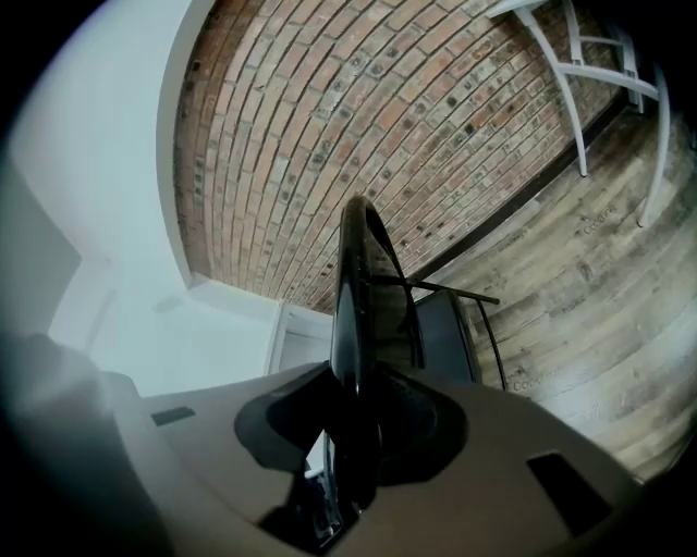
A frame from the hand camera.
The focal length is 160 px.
1. Give me the range from the camera to pixel x=248, y=342.
A) 1.900 m
B) 0.262 m
C) 0.507 m
D) 0.981 m
D
2. how far pixel x=240, y=198 from pixel x=248, y=342
A) 0.906 m
B) 0.387 m
C) 0.593 m
A
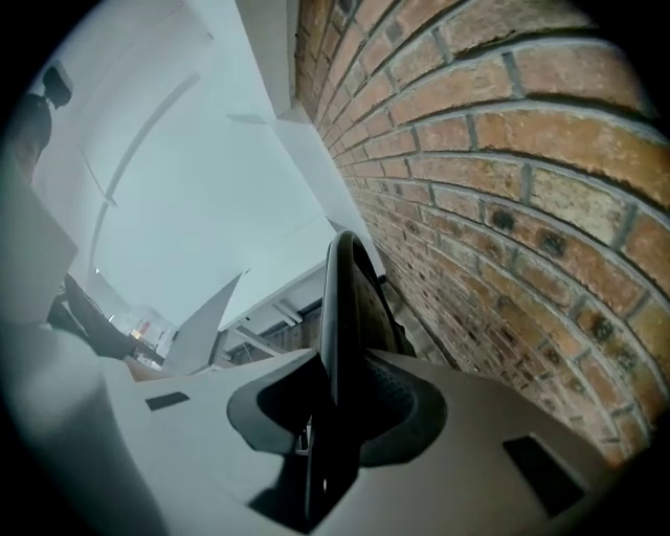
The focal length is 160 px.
3. Give me the range from the camera to pixel x=236, y=207.
A) 1.454 m
B) 0.843 m
B
4. how far pixel x=244, y=165 from pixel x=360, y=151
A) 0.396 m
B) 0.218 m
C) 0.718 m
C
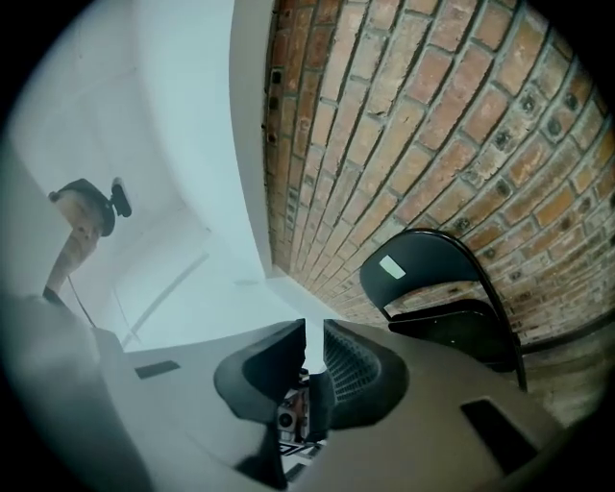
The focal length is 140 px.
5. Give me the range from the camera to pixel x=253, y=148.
A) 1.435 m
B) 2.887 m
C) 0.714 m
D) 0.355 m
D
6. how far pixel x=192, y=340 from pixel x=426, y=301
A) 1.080 m
B) 1.603 m
B
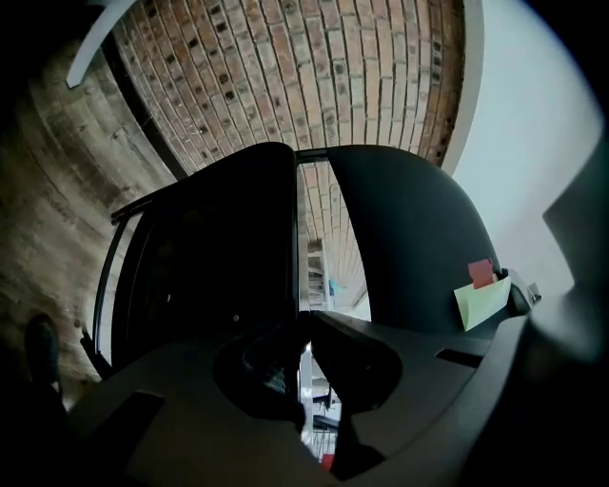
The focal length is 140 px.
7. Give me the range from the camera to pixel x=333, y=244.
A) 2.310 m
B) 1.171 m
C) 0.300 m
D) 0.593 m
B
8. how far pixel x=392, y=143 from pixel x=289, y=115
A) 1.912 m
B) 0.928 m
C) 0.450 m
D) 3.940 m
C
